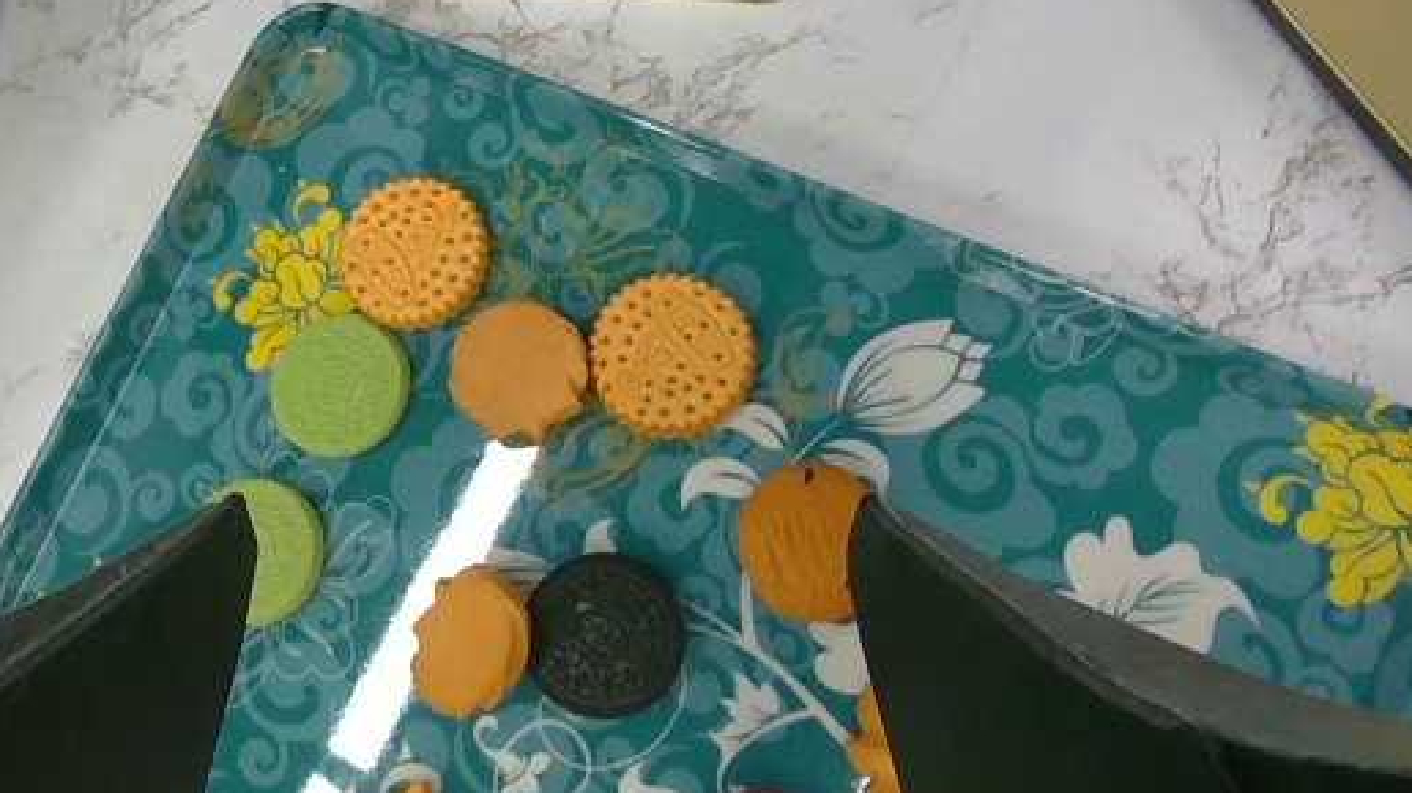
the round orange cookie seen at (x=414, y=255) est. width: 1.8 inches
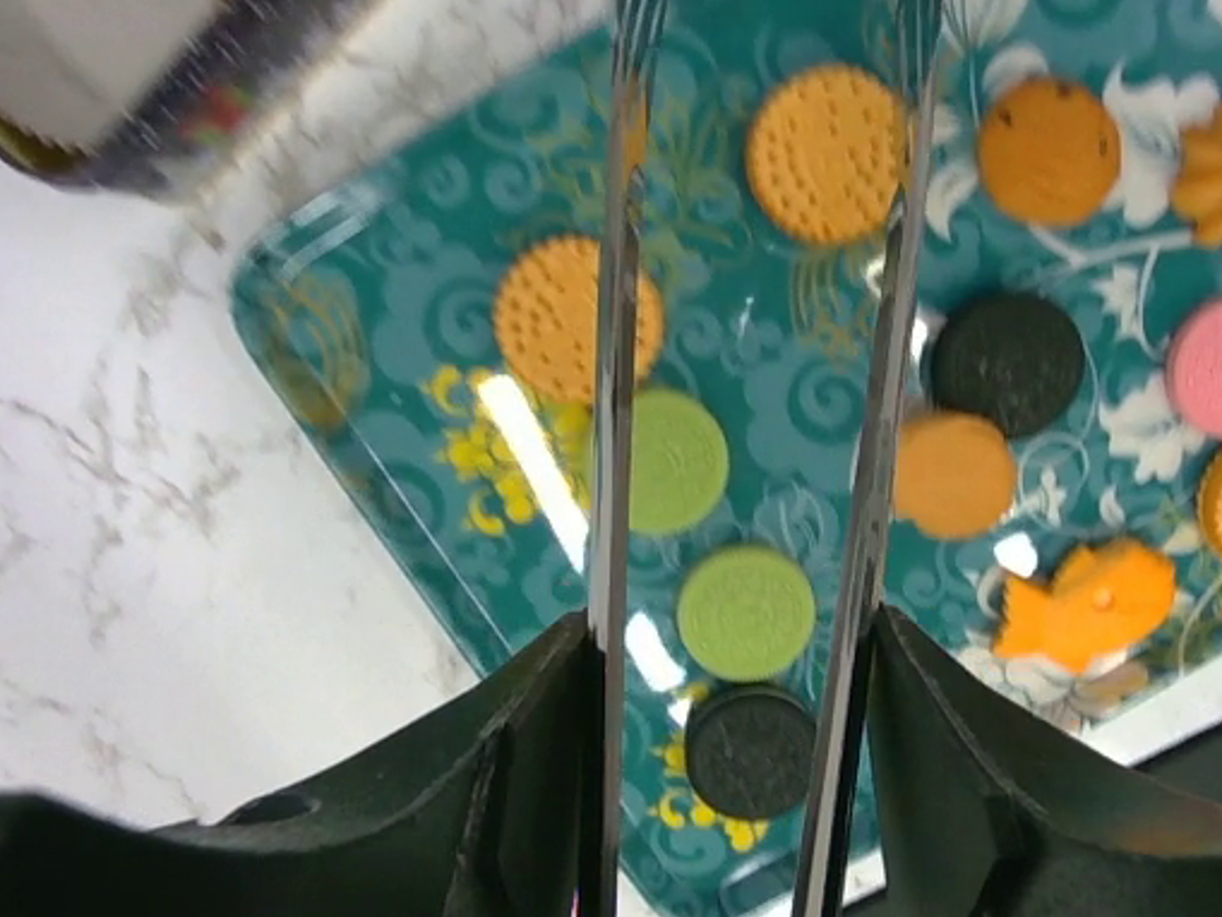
the patterned round cookie seen at (x=824, y=142) est. width: 1.7 inches
